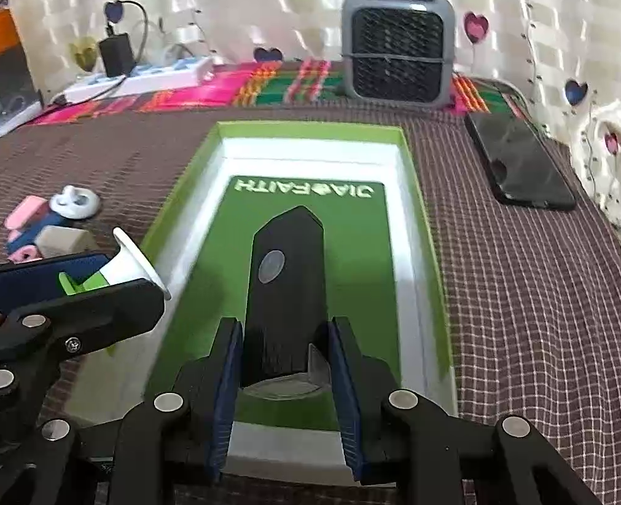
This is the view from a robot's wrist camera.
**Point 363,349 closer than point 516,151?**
Yes

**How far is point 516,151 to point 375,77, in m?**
Somewhere around 0.157 m.

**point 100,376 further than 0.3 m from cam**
No

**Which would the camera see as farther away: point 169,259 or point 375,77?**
That would be point 375,77.

